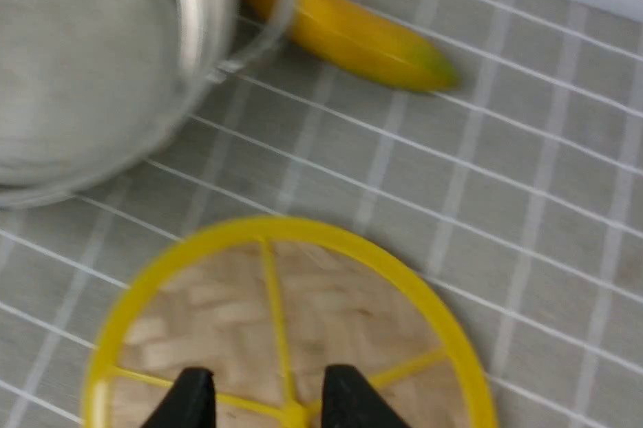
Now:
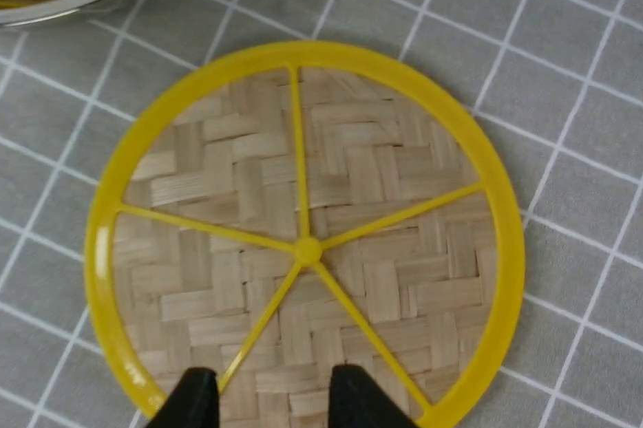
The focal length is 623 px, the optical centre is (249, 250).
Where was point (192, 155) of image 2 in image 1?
[179, 320]
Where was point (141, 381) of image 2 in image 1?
out of view
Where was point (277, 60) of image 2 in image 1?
[253, 234]
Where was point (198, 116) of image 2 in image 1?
[183, 284]
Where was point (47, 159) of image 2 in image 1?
[45, 323]
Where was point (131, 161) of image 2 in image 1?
[124, 325]
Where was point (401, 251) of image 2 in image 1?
hidden
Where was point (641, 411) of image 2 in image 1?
out of view
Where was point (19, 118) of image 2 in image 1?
[18, 283]
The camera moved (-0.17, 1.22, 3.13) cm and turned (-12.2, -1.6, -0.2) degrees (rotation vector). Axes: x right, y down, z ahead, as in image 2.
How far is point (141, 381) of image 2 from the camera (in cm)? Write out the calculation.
In image 1: out of view, so can't triangulate
Depth by eye: about 31.1 cm
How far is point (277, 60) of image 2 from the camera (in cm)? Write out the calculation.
In image 1: (253, 234)
Lens distortion: small
Corrected for the turn = (253, 234) rotated by (12.2, 1.6, 0.2) degrees = (271, 98)
Parallax in y = 98 - 60 = 38 px
Pixels from centre = 98 - 250 = -152 px
Depth = (focal length * move down - pixels from centre * move ahead) / parallax = (623 * 1.22 - (-152) * 3.13) / 38 = (760.06 - (-475.76)) / 38 = 1235.82 / 38 = 32.5 cm
